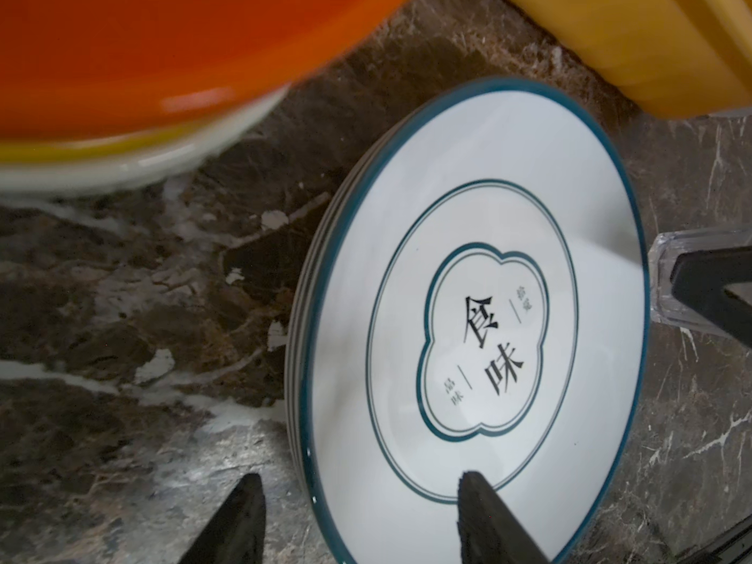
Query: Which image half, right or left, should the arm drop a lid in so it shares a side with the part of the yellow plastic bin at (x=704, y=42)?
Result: right
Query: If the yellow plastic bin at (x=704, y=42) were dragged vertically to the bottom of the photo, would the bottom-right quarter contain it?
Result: yes
